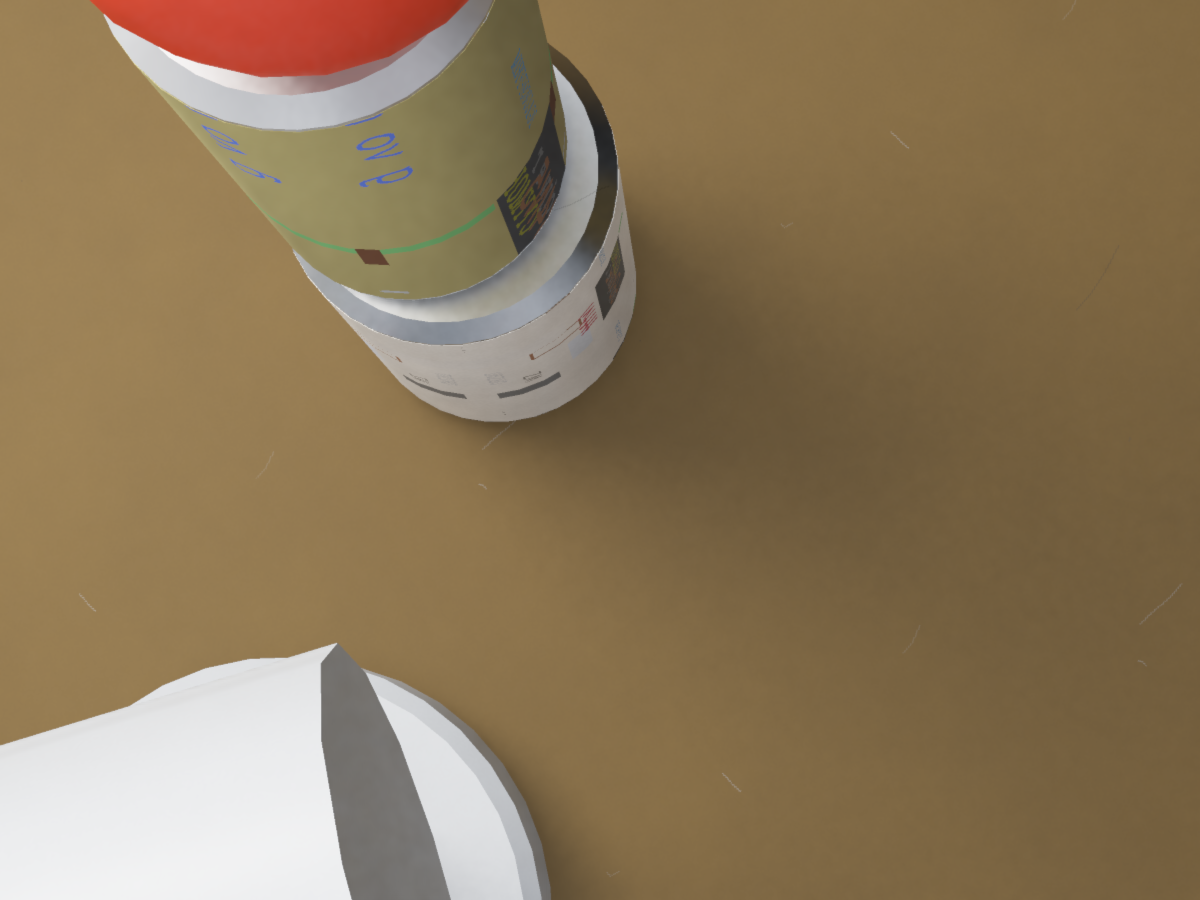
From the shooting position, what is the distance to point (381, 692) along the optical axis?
46.6cm

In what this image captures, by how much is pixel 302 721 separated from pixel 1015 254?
269 mm

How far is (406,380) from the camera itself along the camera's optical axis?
476mm

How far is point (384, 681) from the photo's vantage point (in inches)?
18.46

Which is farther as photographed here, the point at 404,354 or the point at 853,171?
the point at 853,171

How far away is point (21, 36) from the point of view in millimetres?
533

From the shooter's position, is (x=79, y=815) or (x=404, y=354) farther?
(x=404, y=354)

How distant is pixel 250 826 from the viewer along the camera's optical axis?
0.30 metres

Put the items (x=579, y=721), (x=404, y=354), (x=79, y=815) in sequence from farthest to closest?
(x=579, y=721) > (x=404, y=354) > (x=79, y=815)

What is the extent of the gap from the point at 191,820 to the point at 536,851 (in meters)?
0.18

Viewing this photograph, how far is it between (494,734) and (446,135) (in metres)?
0.23

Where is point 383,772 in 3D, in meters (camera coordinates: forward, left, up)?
(0.359, 0.041, -0.061)

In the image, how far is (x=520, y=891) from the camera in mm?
456

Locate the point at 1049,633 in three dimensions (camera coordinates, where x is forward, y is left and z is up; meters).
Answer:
(0.493, -0.117, -0.048)

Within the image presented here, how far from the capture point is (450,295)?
0.40 meters

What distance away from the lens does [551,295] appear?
15.86 inches

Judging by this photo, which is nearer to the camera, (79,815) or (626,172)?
(79,815)

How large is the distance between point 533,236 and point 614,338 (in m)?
0.10

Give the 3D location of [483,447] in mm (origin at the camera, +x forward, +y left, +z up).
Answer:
(508, 31, 1)

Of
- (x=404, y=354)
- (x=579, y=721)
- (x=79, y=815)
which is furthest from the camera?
(x=579, y=721)

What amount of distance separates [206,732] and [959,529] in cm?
24.1

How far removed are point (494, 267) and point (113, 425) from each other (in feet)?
0.55

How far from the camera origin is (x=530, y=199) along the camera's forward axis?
375 mm
